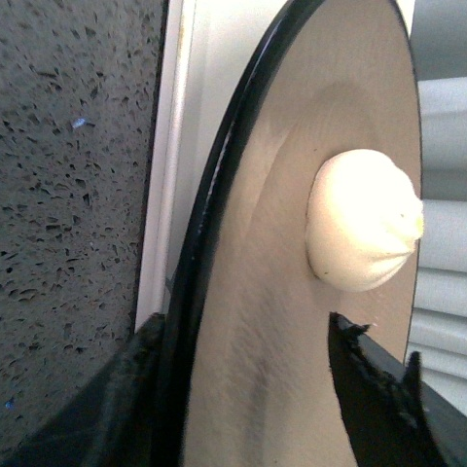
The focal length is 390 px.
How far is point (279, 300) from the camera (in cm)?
13.8
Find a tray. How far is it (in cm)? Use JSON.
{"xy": [190, 146], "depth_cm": 12.1}
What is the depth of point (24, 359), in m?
0.09
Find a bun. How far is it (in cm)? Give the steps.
Pixel: (364, 219)
Opposite edges: (364, 149), (364, 290)
Span in the image = 290 - 149 = 141 px
Real span ≈ 5.4 cm
Depth = focal length × real span / span in the image = 390 × 5.4 / 141 = 14.9 cm
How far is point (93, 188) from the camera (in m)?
0.10
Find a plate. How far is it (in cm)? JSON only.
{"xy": [286, 244], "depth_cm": 13.7}
